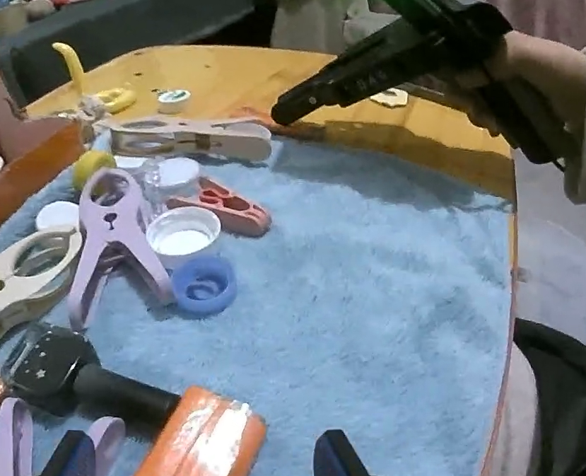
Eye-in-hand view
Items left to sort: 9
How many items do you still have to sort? I still have 9 items to sort.
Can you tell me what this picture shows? A cloth on a wooden table holds clothes pegs, bottle caps and other small items, while a hand at the upper right holds a black tool over the table.
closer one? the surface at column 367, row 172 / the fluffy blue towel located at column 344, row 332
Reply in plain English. Weighing the surface at column 367, row 172 against the fluffy blue towel located at column 344, row 332 for camera distance, the nearer is the fluffy blue towel located at column 344, row 332.
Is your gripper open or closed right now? My gripper is open, with its two dark fingertips apart at the bottom of the view.
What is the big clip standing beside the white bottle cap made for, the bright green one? That clip is light purple, not green; it looks like a clothes peg.
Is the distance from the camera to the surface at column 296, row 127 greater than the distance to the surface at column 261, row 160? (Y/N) Y
